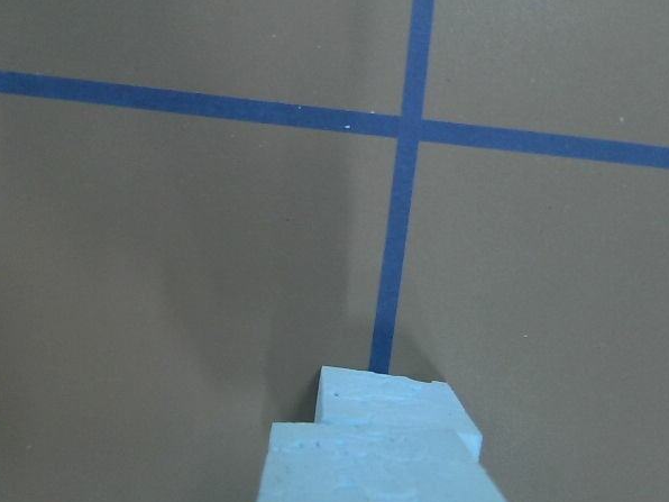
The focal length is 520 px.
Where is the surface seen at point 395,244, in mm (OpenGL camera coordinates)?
(29, 3, -247)

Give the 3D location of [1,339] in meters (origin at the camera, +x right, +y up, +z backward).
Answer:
(-0.158, -0.042, -0.246)

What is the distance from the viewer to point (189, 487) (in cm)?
25.6

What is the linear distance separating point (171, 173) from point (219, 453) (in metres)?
0.137

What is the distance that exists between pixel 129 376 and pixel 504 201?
198 mm

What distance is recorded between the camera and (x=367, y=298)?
250mm

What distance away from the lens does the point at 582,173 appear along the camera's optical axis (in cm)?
24.7

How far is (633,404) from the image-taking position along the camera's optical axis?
0.259 metres

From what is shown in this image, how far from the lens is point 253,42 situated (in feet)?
0.775

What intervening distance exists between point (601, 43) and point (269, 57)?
6.02 inches

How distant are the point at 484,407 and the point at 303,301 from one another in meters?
0.103

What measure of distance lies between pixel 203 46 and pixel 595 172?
0.191 meters

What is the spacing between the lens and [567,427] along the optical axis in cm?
25.9

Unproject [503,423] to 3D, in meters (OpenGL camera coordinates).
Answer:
(0.083, -0.085, -0.258)

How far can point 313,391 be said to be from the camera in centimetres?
25.4

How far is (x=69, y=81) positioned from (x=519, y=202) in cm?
21.5

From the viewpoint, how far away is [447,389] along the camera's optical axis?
24.6 centimetres

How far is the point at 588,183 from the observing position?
0.247 meters
